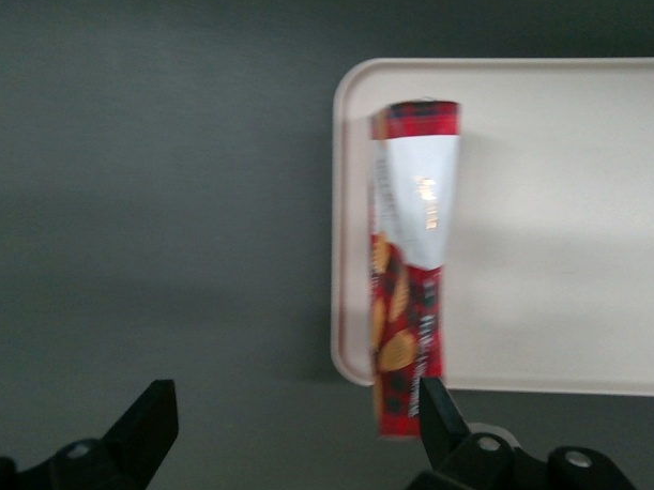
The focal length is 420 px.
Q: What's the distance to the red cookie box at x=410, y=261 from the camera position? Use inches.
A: I'd estimate 7.9 in.
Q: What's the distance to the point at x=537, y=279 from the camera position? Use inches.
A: I'd estimate 13.4 in.
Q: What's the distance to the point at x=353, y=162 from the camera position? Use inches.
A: I'd estimate 13.0 in.
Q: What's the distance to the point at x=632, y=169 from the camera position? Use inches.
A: I'd estimate 12.6 in.
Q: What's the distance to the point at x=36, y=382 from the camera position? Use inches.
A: I'd estimate 15.2 in.
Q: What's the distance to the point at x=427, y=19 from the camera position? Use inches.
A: I'd estimate 12.1 in.
